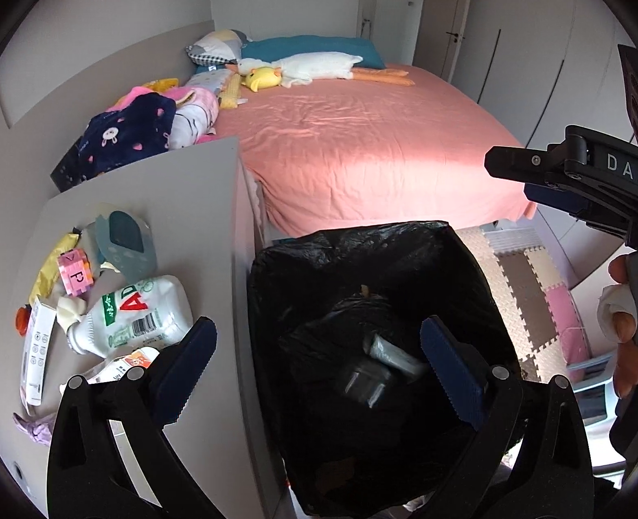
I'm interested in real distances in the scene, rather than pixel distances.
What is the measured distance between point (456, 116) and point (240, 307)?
1.410m

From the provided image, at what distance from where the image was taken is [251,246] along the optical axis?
394 millimetres

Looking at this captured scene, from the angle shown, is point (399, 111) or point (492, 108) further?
point (492, 108)

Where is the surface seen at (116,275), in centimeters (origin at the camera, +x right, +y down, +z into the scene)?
(-22.8, 1.9, 21.4)

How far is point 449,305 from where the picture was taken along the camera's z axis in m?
0.368

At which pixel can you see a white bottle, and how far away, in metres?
[136, 317], 0.163 metres

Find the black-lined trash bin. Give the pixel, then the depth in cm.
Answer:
(462, 256), 33.6 cm

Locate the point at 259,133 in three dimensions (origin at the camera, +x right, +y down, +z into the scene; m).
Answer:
(-0.223, -0.471, 0.843)

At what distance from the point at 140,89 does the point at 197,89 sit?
396 millimetres

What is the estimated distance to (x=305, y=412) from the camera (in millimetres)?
379

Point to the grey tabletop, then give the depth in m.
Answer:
[189, 207], 0.267 m

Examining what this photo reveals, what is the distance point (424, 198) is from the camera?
0.917 m

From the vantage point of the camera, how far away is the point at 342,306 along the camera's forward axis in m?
0.494

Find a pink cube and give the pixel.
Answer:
[75, 275]

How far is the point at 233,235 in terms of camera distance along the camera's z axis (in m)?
0.256

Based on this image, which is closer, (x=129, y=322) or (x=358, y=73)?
(x=129, y=322)

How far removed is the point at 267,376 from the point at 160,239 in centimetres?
19.5

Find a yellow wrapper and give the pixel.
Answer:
(51,269)

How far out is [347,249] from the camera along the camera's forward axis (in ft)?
1.174

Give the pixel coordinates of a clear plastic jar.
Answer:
(364, 385)

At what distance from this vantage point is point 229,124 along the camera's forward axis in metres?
0.889

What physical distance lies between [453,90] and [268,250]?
1.853m

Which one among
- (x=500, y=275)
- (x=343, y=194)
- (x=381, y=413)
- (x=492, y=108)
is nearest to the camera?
(x=381, y=413)
